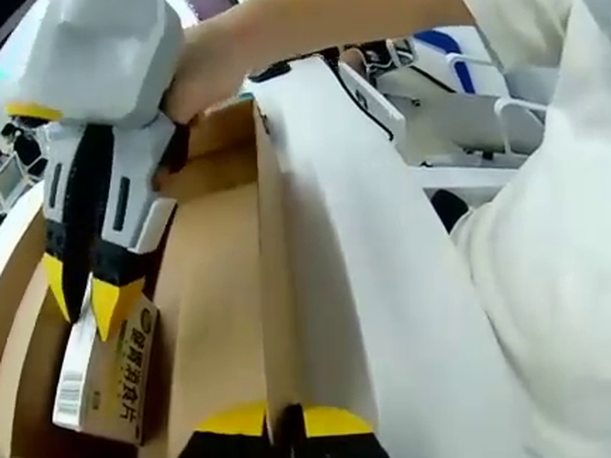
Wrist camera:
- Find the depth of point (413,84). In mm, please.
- about 2015 mm
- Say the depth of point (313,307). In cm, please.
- about 20.0 cm
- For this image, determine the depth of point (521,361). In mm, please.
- about 160 mm
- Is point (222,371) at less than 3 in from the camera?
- no
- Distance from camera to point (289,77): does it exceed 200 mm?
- yes
